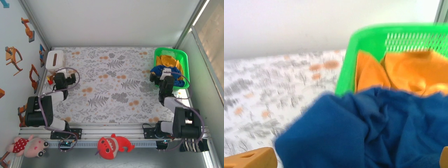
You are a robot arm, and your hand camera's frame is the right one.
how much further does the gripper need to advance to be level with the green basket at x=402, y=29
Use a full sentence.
Along the gripper's pointing direction, the green basket at x=402, y=29 lies ahead of the fingertips by 11.2 inches.
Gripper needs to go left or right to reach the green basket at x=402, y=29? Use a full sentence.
From the hand's current position, the green basket at x=402, y=29 is to the right.
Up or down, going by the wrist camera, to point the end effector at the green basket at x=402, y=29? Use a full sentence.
In the wrist camera image, pointing straight at the green basket at x=402, y=29 requires the gripper to move up.
